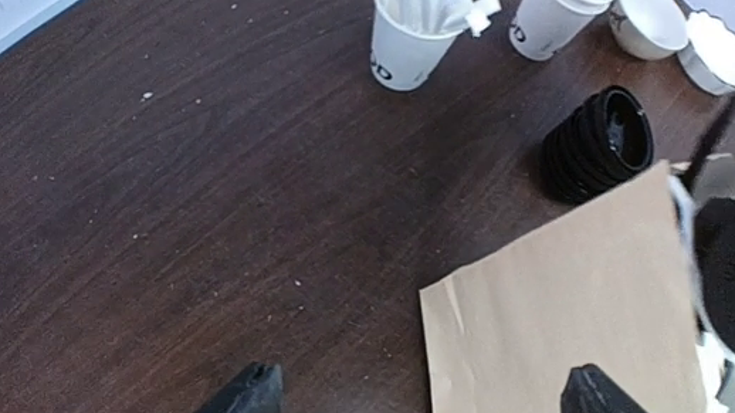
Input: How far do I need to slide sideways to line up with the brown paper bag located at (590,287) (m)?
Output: 0.082 m right, more or less.
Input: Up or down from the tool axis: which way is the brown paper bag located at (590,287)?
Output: It's down in the gripper's frame.
